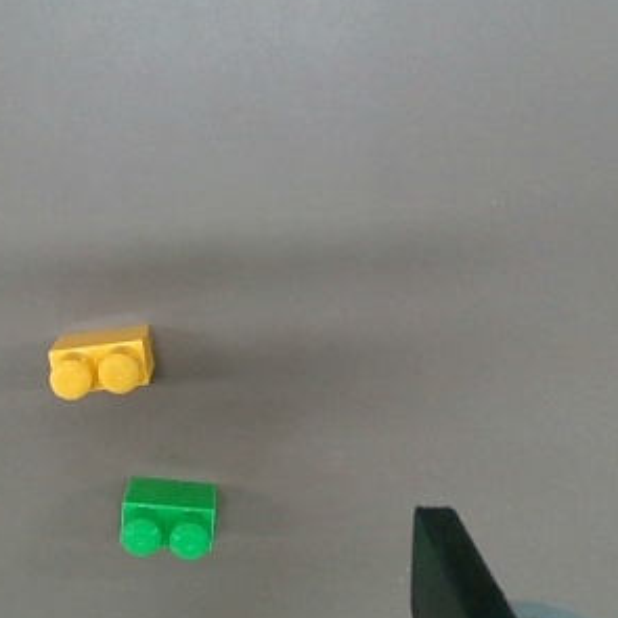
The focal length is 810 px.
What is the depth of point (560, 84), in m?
0.533
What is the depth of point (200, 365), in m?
0.565
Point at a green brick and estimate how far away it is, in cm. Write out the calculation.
Location: (170, 518)
Edge pixels: (120, 514), (216, 522)
Span in the image = √((216 - 120)² + (522 - 514)²) = 96 px
True span ≈ 6.4 cm
Depth = focal length · true span / span in the image = 810 · 6.4 / 96 = 54.0 cm
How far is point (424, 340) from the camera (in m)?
0.562
